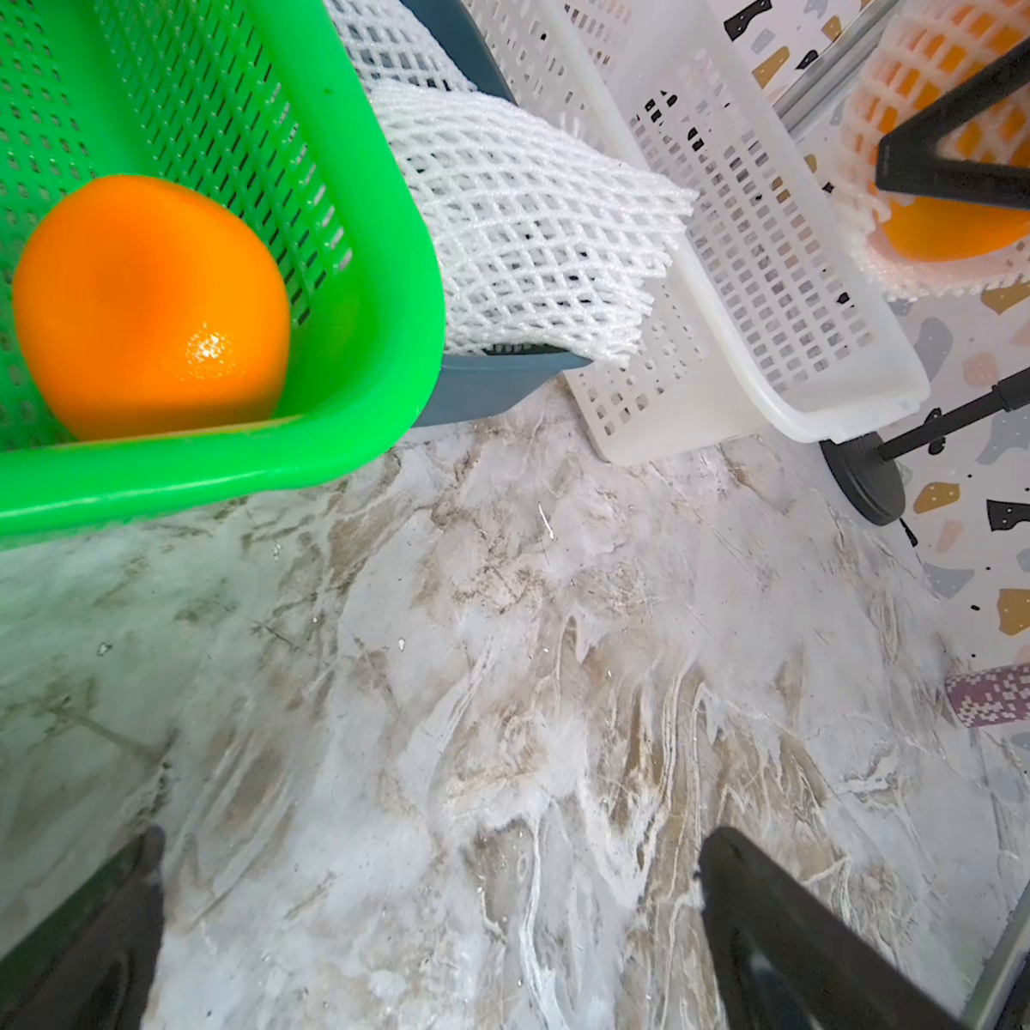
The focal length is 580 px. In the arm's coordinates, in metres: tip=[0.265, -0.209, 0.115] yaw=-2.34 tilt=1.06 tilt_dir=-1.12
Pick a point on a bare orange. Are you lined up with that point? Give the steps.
Bare orange: pixel (150, 302)
Where the gripper would land if it went straight down: (251, 864)
Gap right in the image ≈ -0.063 m
Gap up in the image ≈ 0.113 m
Image right, in the arm's axes = (cos(yaw), sin(yaw)) = (cos(-2.34), sin(-2.34)) = (-0.696, -0.718)
Image up, in the arm's axes = (-sin(yaw), cos(yaw)) = (0.718, -0.696)
Move = gap right × image right + gap up × image up = -0.063 × (-0.696, -0.718) + 0.113 × (0.718, -0.696) = (0.125, -0.033) m
Target = tip + move = (0.265, -0.209) + (0.125, -0.033) = (0.390, -0.242) m
Distance to move = √(0.125² + (-0.033)²) = 0.129 m
Lined up (within 0.02 m)? 0.129 ≥ 0.02, so no
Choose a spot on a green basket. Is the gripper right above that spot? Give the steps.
Green basket: pixel (208, 119)
Where the gripper would land if it went straight down: (251, 864)
Gap right in the image ≈ -0.062 m
Gap up in the image ≈ 0.210 m
Image right, in the arm's axes = (cos(yaw), sin(yaw)) = (cos(-2.34), sin(-2.34)) = (-0.696, -0.718)
Image up, in the arm's axes = (-sin(yaw), cos(yaw)) = (0.718, -0.696)
Move = gap right × image right + gap up × image up = -0.062 × (-0.696, -0.718) + 0.210 × (0.718, -0.696) = (0.194, -0.102) m
Target = tip + move = (0.265, -0.209) + (0.194, -0.102) = (0.459, -0.311) m
Distance to move = √(0.194² + (-0.102)²) = 0.219 m
Lined up (within 0.02 m)? 0.219 ≥ 0.02, so no
